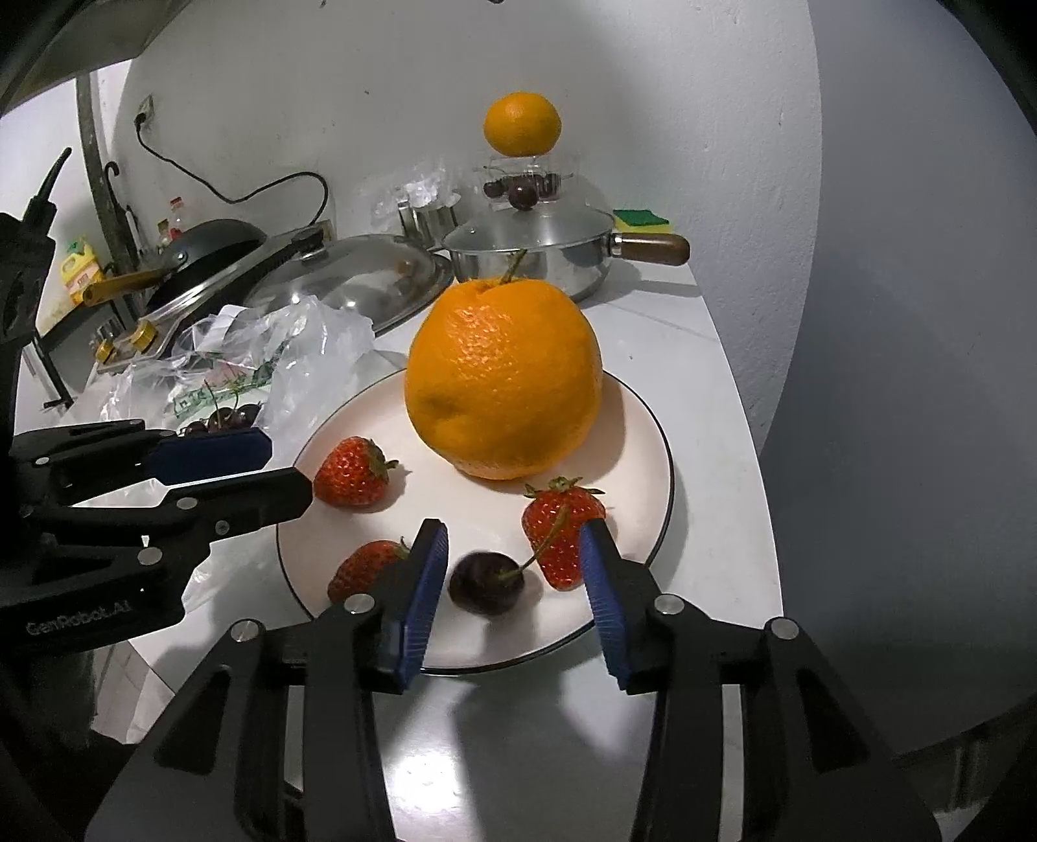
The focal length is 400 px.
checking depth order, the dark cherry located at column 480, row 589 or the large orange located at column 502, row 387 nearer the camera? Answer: the dark cherry
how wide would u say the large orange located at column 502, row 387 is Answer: 8.3cm
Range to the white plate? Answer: 19.0cm
